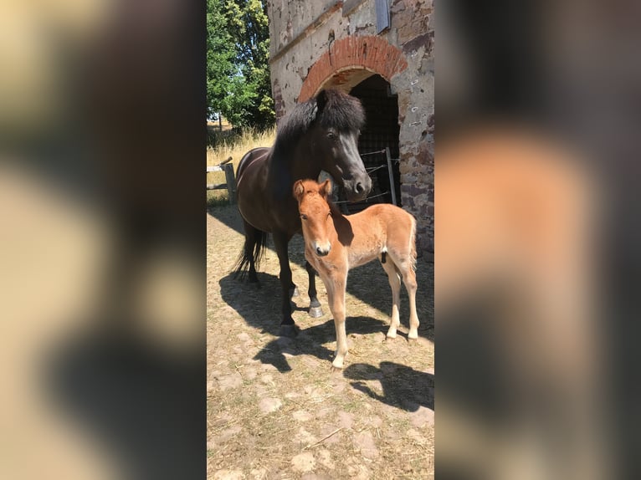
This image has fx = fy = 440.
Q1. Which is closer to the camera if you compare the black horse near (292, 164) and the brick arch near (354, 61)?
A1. The black horse.

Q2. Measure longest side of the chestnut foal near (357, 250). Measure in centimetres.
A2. 107.9 cm.

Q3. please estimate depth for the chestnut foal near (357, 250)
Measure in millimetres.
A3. 2539 mm.

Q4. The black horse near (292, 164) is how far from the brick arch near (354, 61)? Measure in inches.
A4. 94.3 in.

